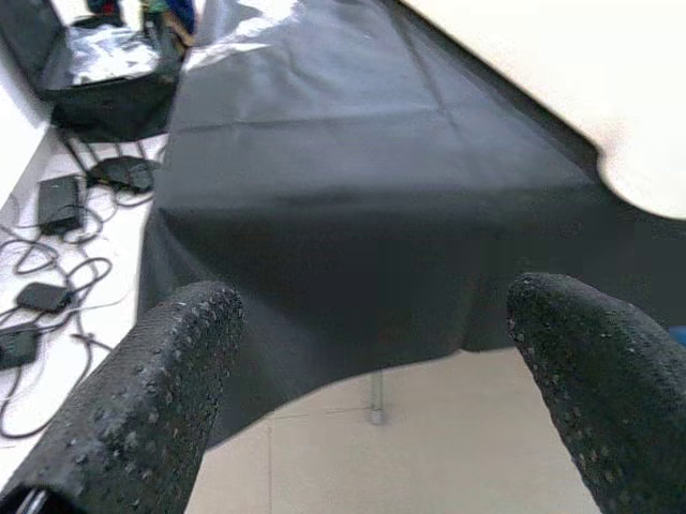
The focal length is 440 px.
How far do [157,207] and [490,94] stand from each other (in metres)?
0.211

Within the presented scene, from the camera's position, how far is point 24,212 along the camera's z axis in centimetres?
110.1

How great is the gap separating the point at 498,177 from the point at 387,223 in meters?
0.067

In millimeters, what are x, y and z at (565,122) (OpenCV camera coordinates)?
(130, -80, 255)

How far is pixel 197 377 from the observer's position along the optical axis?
2.92 inches

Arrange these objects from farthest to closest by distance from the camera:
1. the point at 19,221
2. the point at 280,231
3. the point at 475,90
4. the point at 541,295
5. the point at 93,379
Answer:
the point at 19,221 > the point at 475,90 > the point at 280,231 > the point at 541,295 > the point at 93,379

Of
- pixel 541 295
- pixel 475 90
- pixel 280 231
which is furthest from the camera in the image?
pixel 475 90

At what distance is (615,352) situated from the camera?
6.9cm

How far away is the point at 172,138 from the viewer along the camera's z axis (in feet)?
0.802

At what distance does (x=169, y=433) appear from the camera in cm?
6.4

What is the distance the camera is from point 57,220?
41.32 inches

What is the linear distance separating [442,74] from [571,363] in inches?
10.06

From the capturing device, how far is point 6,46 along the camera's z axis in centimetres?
107.3

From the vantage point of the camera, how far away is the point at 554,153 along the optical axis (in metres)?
0.241

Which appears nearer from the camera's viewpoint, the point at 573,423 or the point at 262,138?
the point at 573,423

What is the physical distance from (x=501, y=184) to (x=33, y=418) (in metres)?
0.950

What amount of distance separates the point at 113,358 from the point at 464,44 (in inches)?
12.69

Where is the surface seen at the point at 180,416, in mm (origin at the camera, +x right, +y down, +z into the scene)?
(-26, 25, 67)

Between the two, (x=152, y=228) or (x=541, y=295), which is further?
(x=152, y=228)

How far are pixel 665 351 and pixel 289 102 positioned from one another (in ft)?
0.797

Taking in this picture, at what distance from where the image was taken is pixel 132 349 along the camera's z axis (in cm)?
6.8

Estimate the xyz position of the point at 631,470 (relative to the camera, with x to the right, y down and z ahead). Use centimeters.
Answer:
(4.1, 3.1, 6.2)
